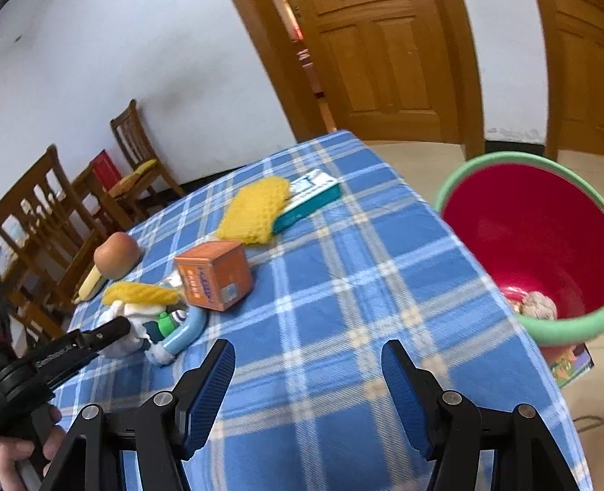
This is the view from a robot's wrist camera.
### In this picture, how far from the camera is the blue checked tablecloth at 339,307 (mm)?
190 mm

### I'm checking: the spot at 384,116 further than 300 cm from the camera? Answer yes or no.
no

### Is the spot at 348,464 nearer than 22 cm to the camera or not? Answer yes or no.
yes

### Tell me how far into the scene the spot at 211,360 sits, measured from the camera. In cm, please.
9.3 cm

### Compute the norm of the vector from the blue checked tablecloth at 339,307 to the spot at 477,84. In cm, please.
124.0 cm

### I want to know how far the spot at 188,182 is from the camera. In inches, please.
75.2 in

